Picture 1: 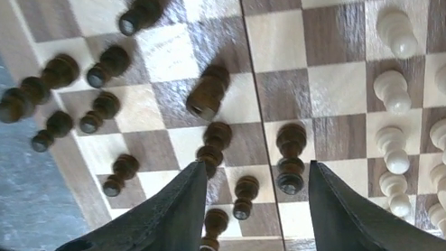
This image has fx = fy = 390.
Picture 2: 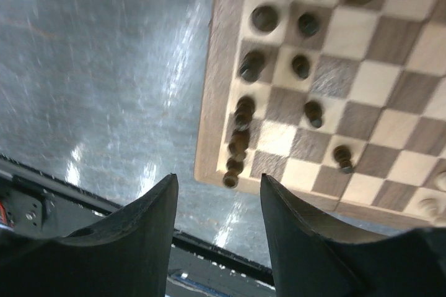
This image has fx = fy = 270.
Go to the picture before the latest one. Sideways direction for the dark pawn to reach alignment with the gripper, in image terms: right.
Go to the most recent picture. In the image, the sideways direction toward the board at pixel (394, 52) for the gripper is right.
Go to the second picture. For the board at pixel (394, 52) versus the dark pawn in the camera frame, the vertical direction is up.
